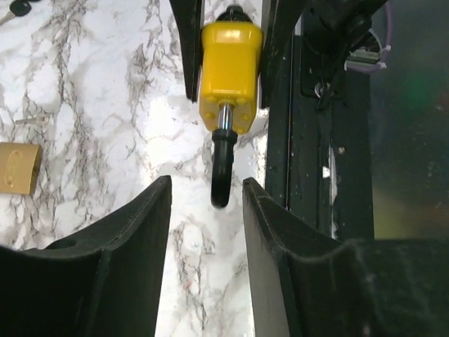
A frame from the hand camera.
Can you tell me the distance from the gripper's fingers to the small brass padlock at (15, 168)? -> 365 millimeters
